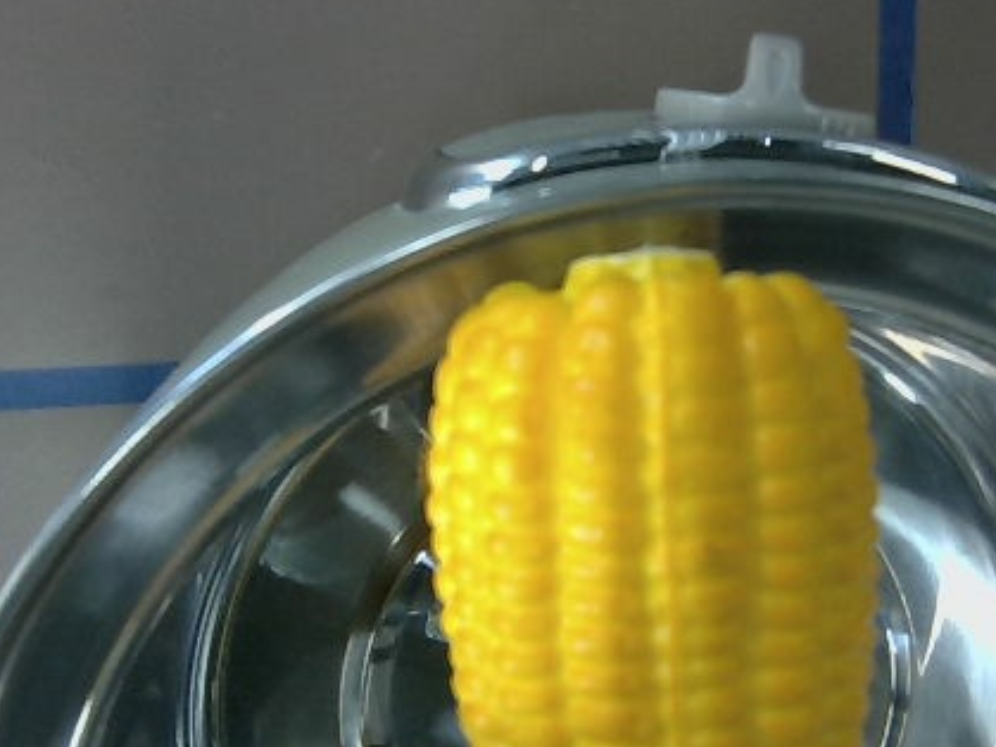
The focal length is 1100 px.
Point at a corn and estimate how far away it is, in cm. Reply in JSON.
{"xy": [654, 531], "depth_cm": 11.1}
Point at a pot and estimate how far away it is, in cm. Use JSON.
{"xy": [200, 698], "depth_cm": 21.9}
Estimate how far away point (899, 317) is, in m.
0.172
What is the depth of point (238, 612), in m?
0.220
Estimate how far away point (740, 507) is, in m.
0.111
